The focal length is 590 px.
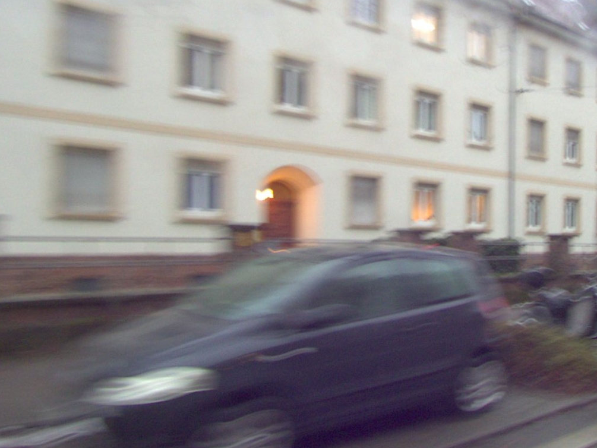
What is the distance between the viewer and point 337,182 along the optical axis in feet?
58.0

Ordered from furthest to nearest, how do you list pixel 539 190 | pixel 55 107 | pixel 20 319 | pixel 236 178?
pixel 539 190 > pixel 236 178 > pixel 55 107 > pixel 20 319

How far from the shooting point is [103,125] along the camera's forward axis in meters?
14.2

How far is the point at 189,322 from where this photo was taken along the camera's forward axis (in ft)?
14.0

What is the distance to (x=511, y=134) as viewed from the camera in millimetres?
22211

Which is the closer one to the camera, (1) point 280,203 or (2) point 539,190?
(1) point 280,203

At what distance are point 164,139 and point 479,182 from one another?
38.2ft

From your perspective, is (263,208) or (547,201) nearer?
(263,208)

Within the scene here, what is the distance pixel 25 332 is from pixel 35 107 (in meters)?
7.23

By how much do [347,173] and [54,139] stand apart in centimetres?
791

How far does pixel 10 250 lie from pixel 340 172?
8779 mm

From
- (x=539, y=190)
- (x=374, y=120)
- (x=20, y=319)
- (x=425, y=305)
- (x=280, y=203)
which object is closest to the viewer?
(x=425, y=305)

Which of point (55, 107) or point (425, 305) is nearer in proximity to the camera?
point (425, 305)

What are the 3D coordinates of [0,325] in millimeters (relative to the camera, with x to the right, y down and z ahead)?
(-3489, 1165, 7494)

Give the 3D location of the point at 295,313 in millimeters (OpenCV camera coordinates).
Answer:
(-13, 610, 4199)

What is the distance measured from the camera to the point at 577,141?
24.9m

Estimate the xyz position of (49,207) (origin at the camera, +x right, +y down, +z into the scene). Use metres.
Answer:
(-5.28, -0.33, 13.55)

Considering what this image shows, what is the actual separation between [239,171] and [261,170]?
63 centimetres

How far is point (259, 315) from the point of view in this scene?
4227 mm

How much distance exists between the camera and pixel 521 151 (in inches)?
887

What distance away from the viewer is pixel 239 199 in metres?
16.0

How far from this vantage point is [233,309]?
17.0ft

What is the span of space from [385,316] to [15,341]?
16.5 feet
